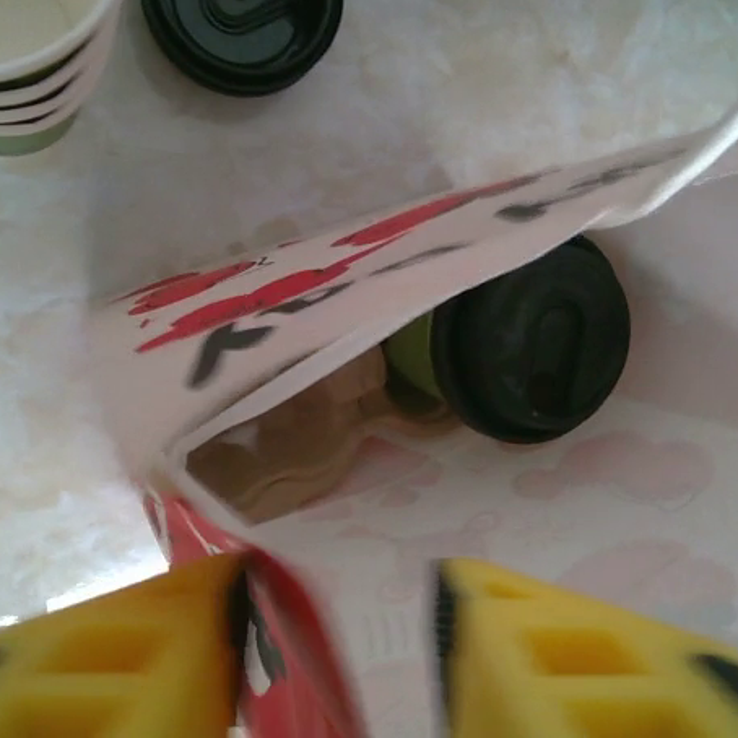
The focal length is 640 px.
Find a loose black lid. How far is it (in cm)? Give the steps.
Location: (239, 15)
Edges: (150, 27), (338, 27)
Size in pixels = 338 - 150 = 188 px
Real size ≈ 8.4 cm
Depth = focal length · real size / size in pixels = 640 · 8.4 / 188 = 28.6 cm
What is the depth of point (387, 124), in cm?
34.6
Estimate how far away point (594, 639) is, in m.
0.070
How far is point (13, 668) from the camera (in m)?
0.062
